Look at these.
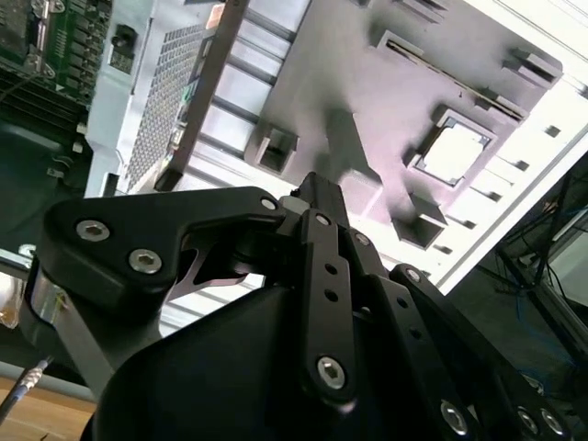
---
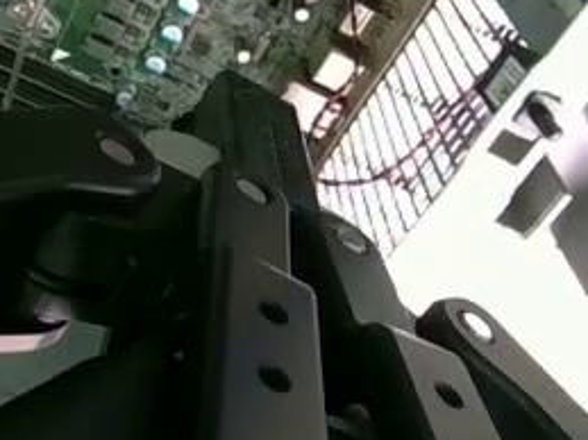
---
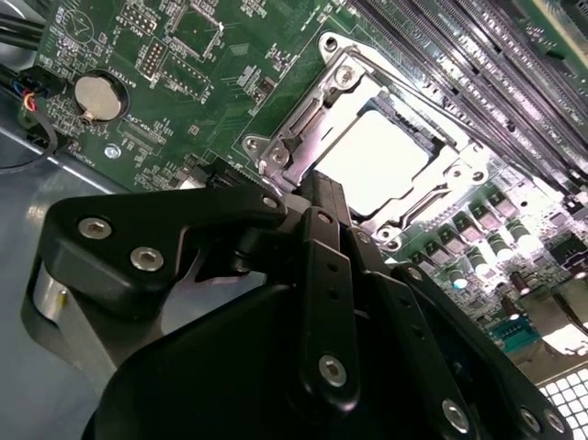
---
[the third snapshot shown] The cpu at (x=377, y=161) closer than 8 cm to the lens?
no
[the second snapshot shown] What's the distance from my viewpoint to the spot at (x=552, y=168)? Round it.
40 cm
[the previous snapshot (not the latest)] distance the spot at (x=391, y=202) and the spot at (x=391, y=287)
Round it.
14 cm
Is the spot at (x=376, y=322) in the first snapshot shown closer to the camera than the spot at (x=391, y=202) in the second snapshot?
yes
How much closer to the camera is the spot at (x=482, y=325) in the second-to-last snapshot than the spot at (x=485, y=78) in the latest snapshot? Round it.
2 cm
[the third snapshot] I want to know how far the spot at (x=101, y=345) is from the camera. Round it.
7 cm
